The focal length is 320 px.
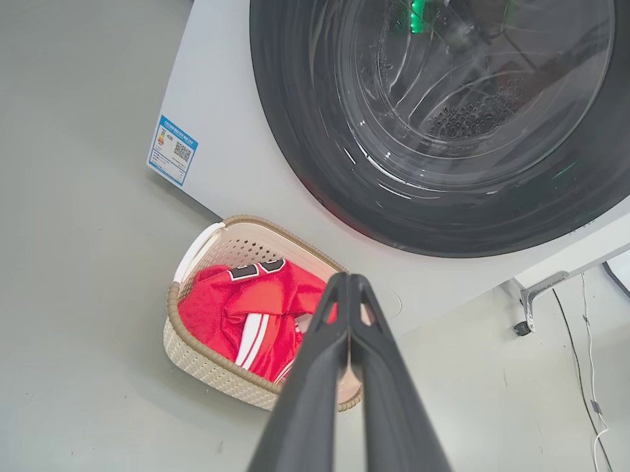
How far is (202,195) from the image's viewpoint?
1.892 feet

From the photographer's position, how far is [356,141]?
1.377ft

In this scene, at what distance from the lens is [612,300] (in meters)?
2.124

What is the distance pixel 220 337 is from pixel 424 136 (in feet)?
1.269

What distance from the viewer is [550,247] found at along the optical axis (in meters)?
0.417

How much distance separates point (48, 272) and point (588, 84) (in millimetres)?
663

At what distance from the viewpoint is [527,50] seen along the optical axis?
329 millimetres

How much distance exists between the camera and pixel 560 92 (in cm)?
32.5

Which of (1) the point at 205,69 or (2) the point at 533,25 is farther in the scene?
(1) the point at 205,69

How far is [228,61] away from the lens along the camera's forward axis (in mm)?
429

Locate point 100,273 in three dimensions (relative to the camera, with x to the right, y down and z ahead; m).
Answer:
(-0.287, 0.051, 0.460)

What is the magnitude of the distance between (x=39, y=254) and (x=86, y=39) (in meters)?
0.491

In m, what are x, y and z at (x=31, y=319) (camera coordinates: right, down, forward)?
(-0.325, 0.097, 0.391)

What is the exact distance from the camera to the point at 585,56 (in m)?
0.297

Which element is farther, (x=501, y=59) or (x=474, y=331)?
(x=474, y=331)

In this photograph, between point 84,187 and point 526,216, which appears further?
point 84,187

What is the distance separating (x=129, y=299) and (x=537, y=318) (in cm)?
138.5

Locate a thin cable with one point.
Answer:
(592,368)
